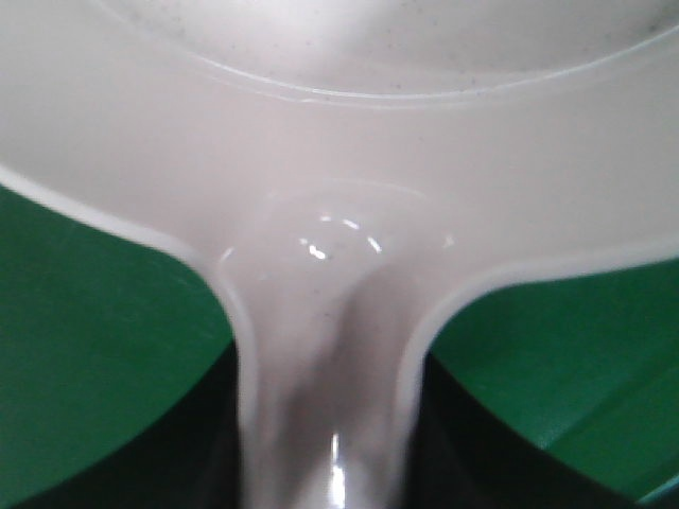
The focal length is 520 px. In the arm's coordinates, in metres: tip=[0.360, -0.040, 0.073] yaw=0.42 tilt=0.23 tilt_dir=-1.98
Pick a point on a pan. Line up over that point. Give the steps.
Pan: pixel (340, 127)
Where the gripper would land: (324, 362)
Offset right in the picture ~ -0.003 m
Offset up in the picture ~ 0.044 m
Picture right, in the arm's axes = (cos(yaw), sin(yaw)) = (cos(0.42), sin(0.42)) = (0.913, 0.408)
Picture up, in the arm's axes = (-sin(yaw), cos(yaw)) = (-0.408, 0.913)
Move = offset right * picture right + offset up * picture up = -0.003 * (0.913, 0.408) + 0.044 * (-0.408, 0.913) = (-0.021, 0.039) m
Goal = tip + move = (0.360, -0.040) + (-0.021, 0.039) = (0.339, -0.001) m
Distance to move = sqrt((-0.021)**2 + 0.039**2) = 0.044 m
Lined up before moving (within 0.02 m)? 0.044 >= 0.02, so no
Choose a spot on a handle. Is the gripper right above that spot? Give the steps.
Handle: pixel (324, 403)
Where the gripper would land: (324, 362)
Offset right in the picture ~ 0.003 m
Offset up in the picture ~ 0.011 m, after correcting for the viewing angle (in raw pixels, the point is below the landing spot)
Picture right, in the arm's axes = (cos(yaw), sin(yaw)) = (cos(0.42), sin(0.42)) = (0.913, 0.408)
Picture up, in the arm's axes = (-sin(yaw), cos(yaw)) = (-0.408, 0.913)
Move = offset right * picture right + offset up * picture up = 0.003 * (0.913, 0.408) + 0.011 * (-0.408, 0.913) = (-0.002, 0.011) m
Goal = tip + move = (0.360, -0.040) + (-0.002, 0.011) = (0.358, -0.029) m
Distance to move = sqrt((-0.002)**2 + 0.011**2) = 0.011 m
Lined up (within 0.02 m)? 0.011 < 0.02, so yes
